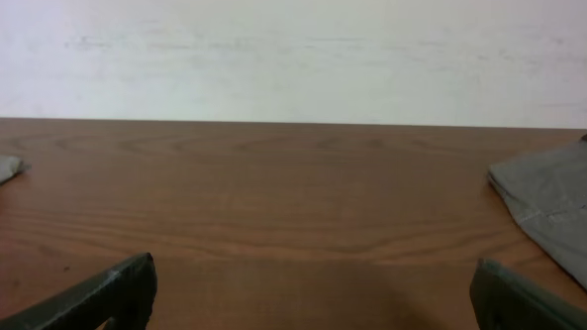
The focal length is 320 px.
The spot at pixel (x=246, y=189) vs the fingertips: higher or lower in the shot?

higher

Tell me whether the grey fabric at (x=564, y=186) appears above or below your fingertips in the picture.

above

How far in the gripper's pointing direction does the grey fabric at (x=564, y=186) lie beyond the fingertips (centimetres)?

26.6

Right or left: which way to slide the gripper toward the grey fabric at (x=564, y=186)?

right

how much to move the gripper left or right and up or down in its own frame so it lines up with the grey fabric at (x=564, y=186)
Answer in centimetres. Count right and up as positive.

(29.9, -11.2)

